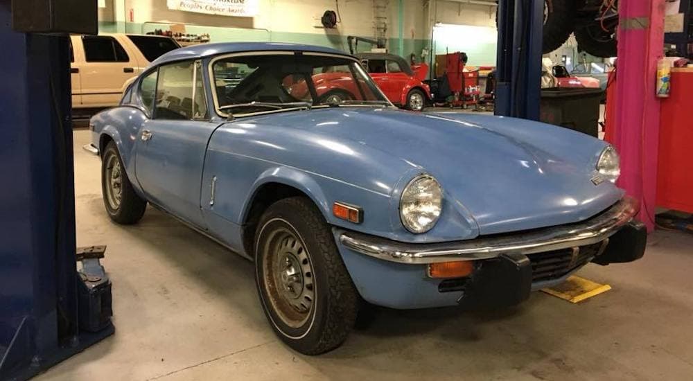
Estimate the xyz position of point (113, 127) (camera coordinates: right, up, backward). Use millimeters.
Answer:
(-1684, 458, -4344)

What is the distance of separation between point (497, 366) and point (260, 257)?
3.66ft

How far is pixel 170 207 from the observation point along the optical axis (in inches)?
143

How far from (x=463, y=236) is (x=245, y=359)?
107cm

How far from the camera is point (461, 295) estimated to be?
223cm

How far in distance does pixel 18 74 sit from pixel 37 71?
69 mm

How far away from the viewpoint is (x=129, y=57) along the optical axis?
1148 centimetres

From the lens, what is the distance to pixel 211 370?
243cm

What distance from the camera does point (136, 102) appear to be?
4.25 m

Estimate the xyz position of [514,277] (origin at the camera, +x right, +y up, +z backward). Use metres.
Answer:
(0.57, -0.30, -2.05)

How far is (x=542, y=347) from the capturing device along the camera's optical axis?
8.57 feet

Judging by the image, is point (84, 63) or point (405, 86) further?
point (405, 86)

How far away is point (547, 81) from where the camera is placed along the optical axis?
8.92 meters

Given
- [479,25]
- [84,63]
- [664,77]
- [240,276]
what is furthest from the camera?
[479,25]

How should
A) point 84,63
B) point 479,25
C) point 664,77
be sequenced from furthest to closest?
point 479,25 → point 84,63 → point 664,77

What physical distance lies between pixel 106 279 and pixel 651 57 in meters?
3.90

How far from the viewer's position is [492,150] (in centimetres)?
258

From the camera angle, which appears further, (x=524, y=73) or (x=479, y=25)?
(x=479, y=25)

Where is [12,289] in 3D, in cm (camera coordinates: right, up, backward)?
(-133, -40, -240)

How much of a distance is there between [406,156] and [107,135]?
120 inches

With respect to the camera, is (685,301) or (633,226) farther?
(685,301)

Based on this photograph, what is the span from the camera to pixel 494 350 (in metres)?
2.58

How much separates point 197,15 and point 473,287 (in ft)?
52.6
